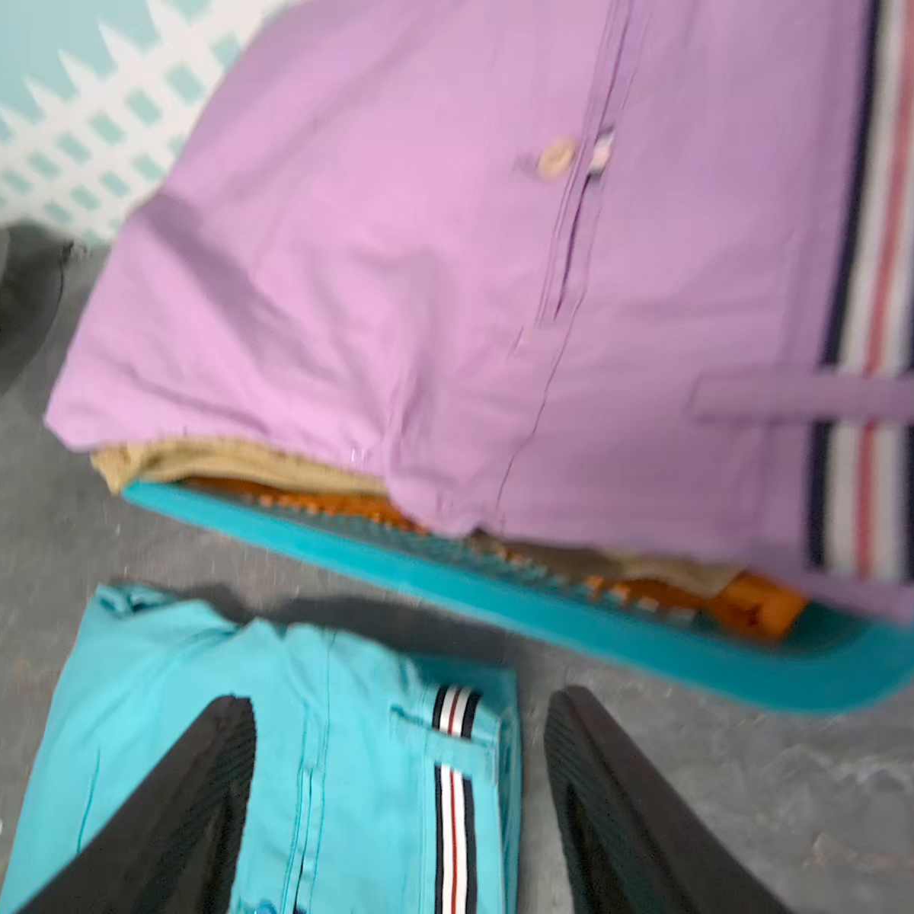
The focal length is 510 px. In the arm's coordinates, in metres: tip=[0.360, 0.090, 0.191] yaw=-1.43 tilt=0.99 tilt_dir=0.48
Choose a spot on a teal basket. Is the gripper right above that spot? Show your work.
Teal basket: pixel (845, 661)
Spot straight below the gripper: (579, 721)
Gap right in the image ≈ 0.085 m
Gap up in the image ≈ 0.016 m
Image right, in the arm's axes = (cos(yaw), sin(yaw)) = (cos(-1.43), sin(-1.43)) = (0.140, -0.990)
Image up, in the arm's axes = (-sin(yaw), cos(yaw)) = (0.990, 0.140)
Move = gap right × image right + gap up × image up = 0.085 × (0.140, -0.990) + 0.016 × (0.990, 0.140) = (0.028, -0.082) m
New position = tip + move = (0.360, 0.090) + (0.028, -0.082) = (0.388, 0.008) m
Length of the move = √(0.028² + (-0.082)²) = 0.087 m
Lined up (within 0.02 m)? 0.087 ≥ 0.02, so no
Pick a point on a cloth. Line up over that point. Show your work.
Cloth: pixel (382, 823)
Spot straight below the gripper: (579, 721)
Gap right in the image ≈ -0.092 m
Gap up in the image ≈ -0.042 m
Image right, in the arm's axes = (cos(yaw), sin(yaw)) = (cos(-1.43), sin(-1.43)) = (0.140, -0.990)
Image up, in the arm's axes = (-sin(yaw), cos(yaw)) = (0.990, 0.140)
Move = gap right × image right + gap up × image up = -0.092 × (0.140, -0.990) + (-0.042) × (0.990, 0.140) = (-0.054, 0.085) m
New position = tip + move = (0.360, 0.090) + (-0.054, 0.085) = (0.306, 0.175) m
Length of the move = √((-0.054)² + 0.085²) = 0.101 m
Lined up already (within 0.02 m)? 0.101 ≥ 0.02, so no
